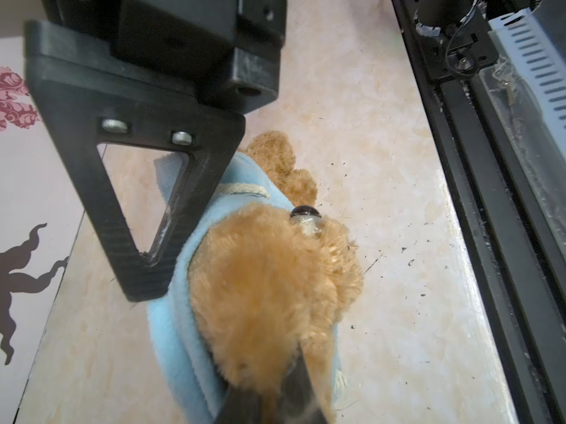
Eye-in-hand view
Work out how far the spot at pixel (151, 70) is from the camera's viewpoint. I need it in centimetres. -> 7.0 centimetres
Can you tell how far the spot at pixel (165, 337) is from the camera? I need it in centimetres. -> 9.4 centimetres
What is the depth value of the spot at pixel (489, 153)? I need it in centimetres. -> 27.7 centimetres
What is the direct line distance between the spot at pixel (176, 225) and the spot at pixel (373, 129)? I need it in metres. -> 0.314 metres
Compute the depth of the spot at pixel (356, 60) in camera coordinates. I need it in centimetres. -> 38.3 centimetres
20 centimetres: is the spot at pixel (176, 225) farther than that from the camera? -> No
